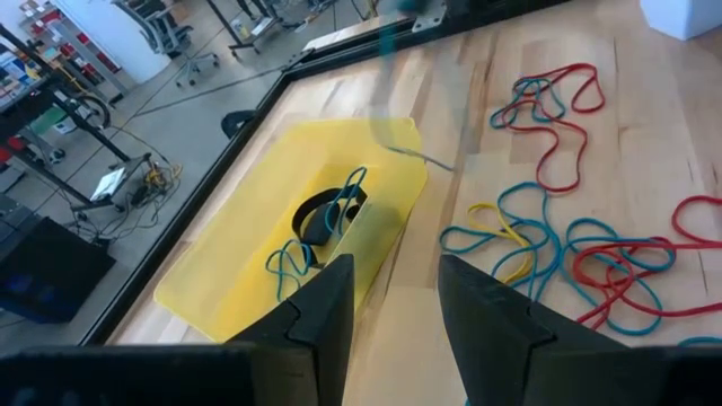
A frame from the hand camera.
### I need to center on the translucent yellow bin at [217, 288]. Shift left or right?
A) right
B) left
B)

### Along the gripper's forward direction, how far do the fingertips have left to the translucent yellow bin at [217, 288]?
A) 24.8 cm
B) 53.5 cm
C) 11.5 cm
A)

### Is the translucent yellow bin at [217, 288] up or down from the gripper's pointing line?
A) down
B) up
A)

